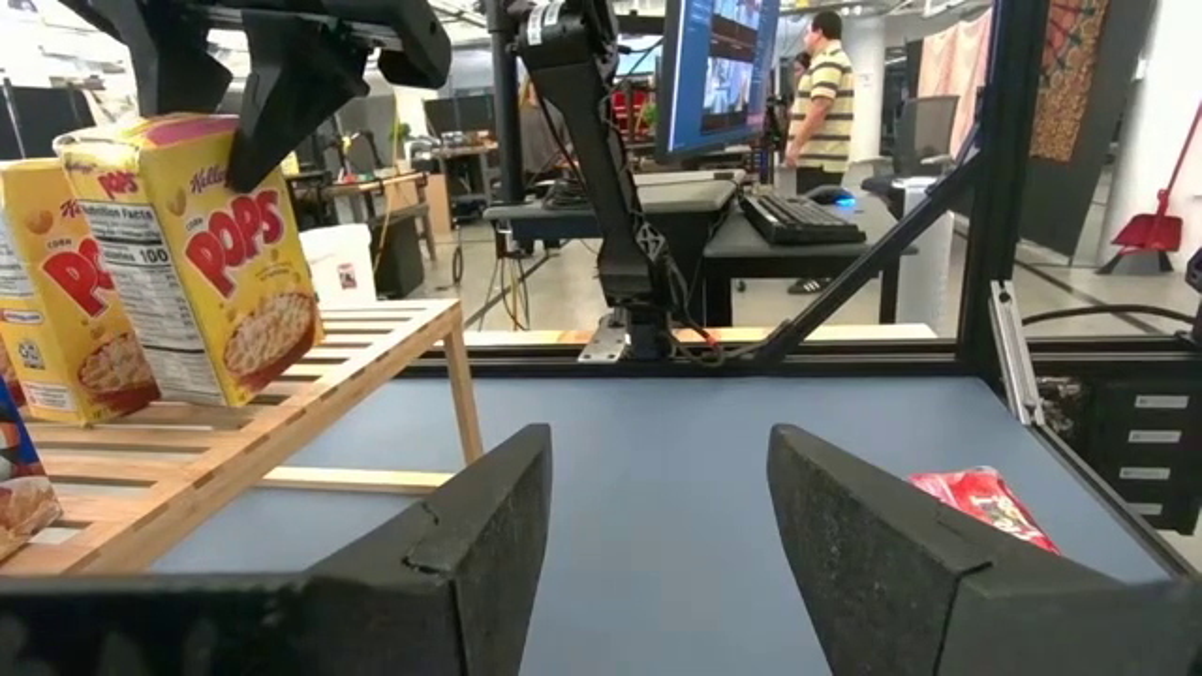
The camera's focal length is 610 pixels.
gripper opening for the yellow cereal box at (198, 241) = 0.08 meters
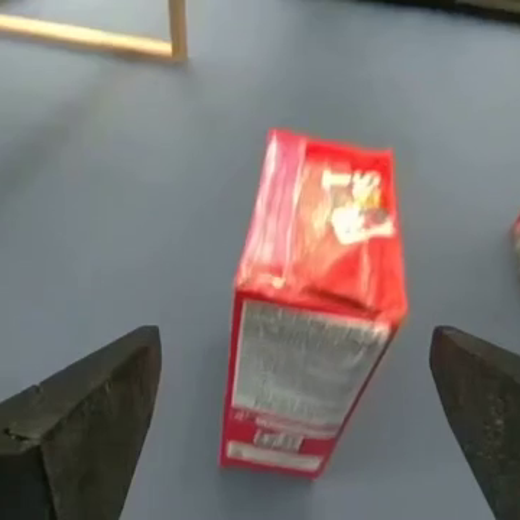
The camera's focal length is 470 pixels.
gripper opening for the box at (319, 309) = 0.04 meters
